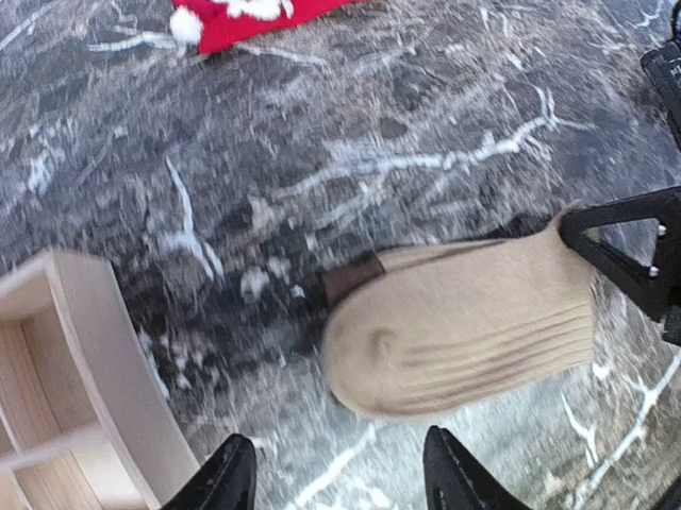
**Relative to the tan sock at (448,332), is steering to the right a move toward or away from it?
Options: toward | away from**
toward

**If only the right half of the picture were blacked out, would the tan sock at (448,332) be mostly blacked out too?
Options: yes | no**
yes

